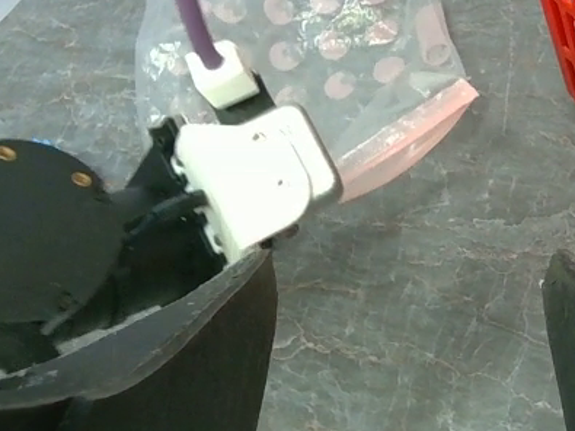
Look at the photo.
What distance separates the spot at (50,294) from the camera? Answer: 20.0 centimetres
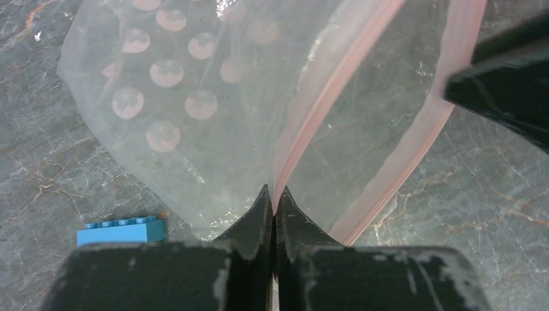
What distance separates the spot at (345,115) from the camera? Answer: 27.0 centimetres
